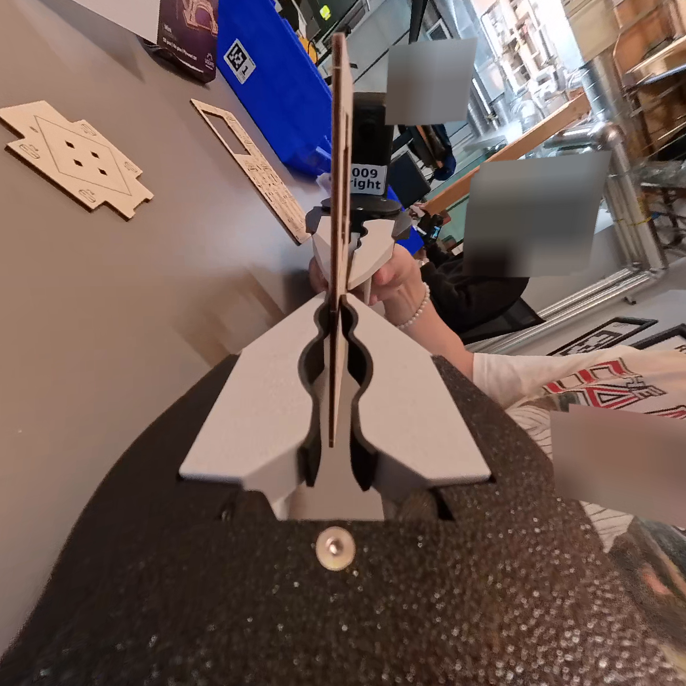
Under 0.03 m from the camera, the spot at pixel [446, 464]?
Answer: no
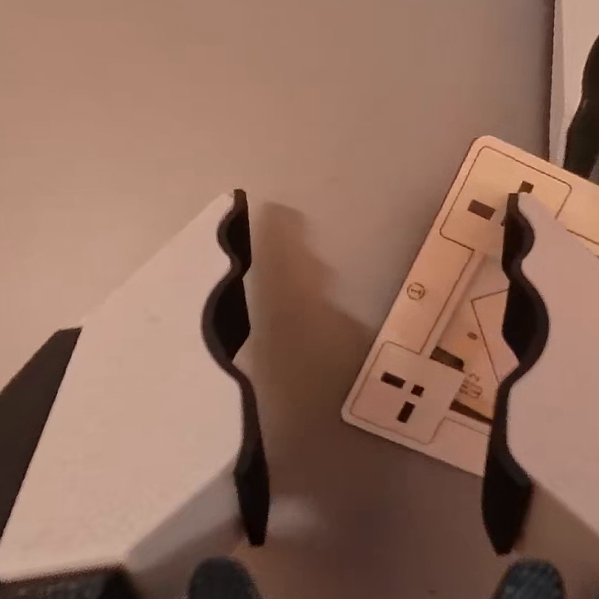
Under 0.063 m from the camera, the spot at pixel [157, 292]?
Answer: no
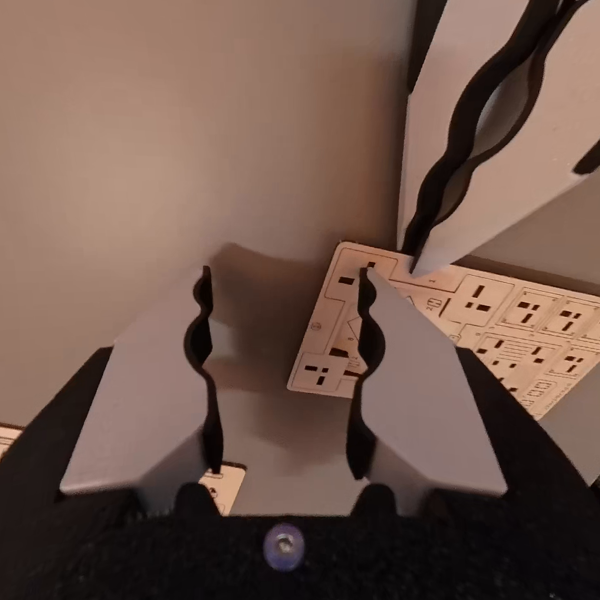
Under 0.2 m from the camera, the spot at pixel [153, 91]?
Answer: yes
